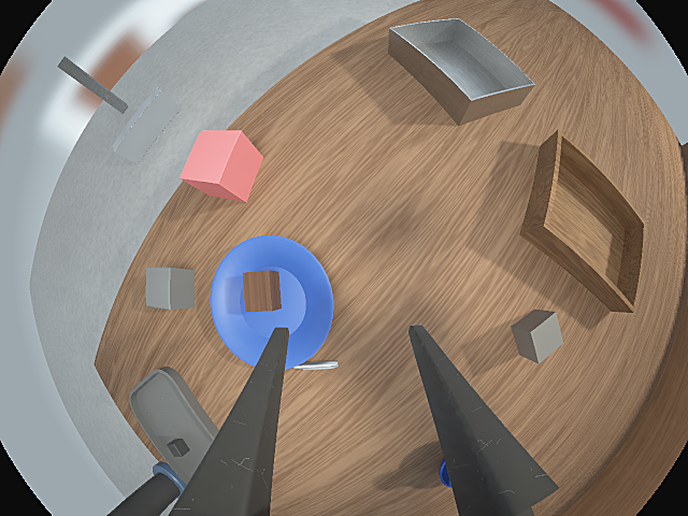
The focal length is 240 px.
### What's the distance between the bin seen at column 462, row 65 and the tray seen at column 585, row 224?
Somewhere around 30.3 centimeters.

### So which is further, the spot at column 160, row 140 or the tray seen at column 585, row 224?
The spot at column 160, row 140 is farther.

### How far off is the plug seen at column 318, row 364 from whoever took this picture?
Roughly 23.5 centimeters from the viewpoint.

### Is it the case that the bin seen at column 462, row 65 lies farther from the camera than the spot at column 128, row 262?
no

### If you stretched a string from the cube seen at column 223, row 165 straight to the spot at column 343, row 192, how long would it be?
I get 13.4 centimeters.

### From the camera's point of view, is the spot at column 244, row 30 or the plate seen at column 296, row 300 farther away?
The spot at column 244, row 30 sits farther back.

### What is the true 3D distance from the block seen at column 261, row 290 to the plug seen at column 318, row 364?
Somewhere around 9.7 centimeters.

